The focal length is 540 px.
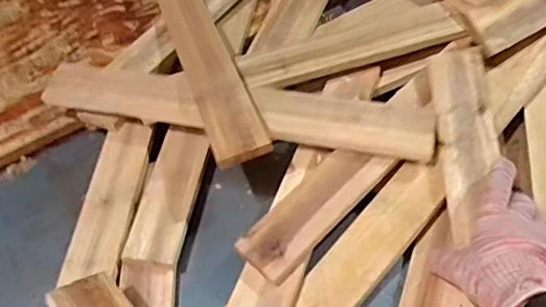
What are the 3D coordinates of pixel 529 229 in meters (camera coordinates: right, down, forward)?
(0.225, 0.067, 0.474)

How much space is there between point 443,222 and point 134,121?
1.282 ft

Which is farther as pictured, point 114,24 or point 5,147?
point 114,24

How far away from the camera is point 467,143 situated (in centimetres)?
57.4

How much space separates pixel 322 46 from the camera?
69.8 centimetres

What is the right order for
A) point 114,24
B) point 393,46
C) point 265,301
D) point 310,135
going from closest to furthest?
point 265,301 < point 310,135 < point 393,46 < point 114,24

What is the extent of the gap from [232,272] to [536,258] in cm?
31.0

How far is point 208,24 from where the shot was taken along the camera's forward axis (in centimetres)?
70.8

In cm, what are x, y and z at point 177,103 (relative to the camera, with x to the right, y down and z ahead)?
(-11.5, -6.0, 64.8)

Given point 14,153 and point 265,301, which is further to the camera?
point 14,153

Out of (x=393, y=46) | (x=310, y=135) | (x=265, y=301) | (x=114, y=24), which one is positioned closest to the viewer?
(x=265, y=301)

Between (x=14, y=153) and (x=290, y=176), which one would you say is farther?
(x=14, y=153)

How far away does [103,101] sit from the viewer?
67.5 cm

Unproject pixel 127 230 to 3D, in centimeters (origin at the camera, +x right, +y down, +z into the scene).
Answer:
(-16.6, 8.7, 61.1)

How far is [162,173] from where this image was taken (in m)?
0.645

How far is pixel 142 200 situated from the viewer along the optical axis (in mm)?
631

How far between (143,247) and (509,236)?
37.0cm

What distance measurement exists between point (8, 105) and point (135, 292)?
361mm

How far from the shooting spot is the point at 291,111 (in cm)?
62.3

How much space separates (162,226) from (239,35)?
0.321 m

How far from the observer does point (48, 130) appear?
72.8 cm

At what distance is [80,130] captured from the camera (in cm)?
73.9

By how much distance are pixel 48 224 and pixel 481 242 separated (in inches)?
19.38
